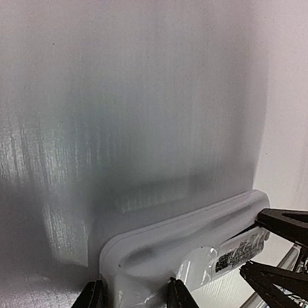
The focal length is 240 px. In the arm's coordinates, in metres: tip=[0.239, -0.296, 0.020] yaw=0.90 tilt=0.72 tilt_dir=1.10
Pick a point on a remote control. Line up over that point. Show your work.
Remote control: at (198, 236)
Going straight down, the gripper lands at: (133, 293)
Offset right in the picture ≈ 0.031 m
Offset up in the picture ≈ 0.019 m
Picture right, in the arm's axes = (cos(yaw), sin(yaw)) = (cos(0.90), sin(0.90)) = (0.622, 0.783)
Picture up, in the arm's axes = (-sin(yaw), cos(yaw)) = (-0.783, 0.622)
Move = offset right × picture right + offset up × picture up = 0.031 × (0.622, 0.783) + 0.019 × (-0.783, 0.622) = (0.004, 0.036) m
Target = tip + move = (0.239, -0.296) + (0.004, 0.036) = (0.243, -0.260) m
Length of the move = √(0.004² + 0.036²) = 0.036 m
Already lined up (within 0.02 m)? 0.036 ≥ 0.02, so no
